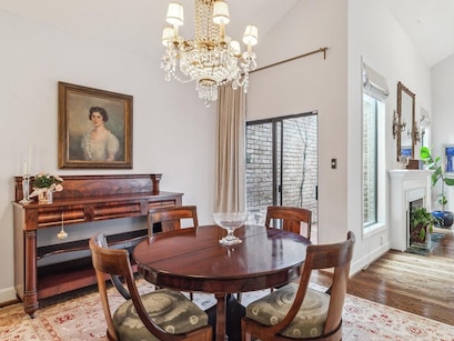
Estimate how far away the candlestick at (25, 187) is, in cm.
272.7
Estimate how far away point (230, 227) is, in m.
2.02
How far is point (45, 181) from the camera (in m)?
2.69
